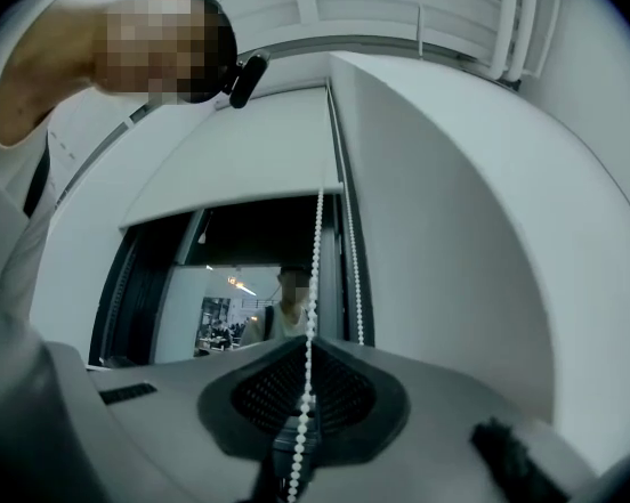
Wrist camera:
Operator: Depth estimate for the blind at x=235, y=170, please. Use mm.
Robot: 418
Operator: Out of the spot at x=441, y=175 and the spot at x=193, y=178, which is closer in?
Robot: spot at x=441, y=175
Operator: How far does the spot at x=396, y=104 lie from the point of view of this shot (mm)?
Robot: 102
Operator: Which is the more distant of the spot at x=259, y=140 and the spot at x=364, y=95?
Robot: spot at x=259, y=140
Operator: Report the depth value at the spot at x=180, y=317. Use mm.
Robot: 583
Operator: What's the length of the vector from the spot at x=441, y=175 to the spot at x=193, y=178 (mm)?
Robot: 602
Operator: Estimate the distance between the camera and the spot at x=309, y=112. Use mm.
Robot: 568
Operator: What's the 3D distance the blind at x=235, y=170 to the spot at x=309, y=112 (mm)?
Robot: 411
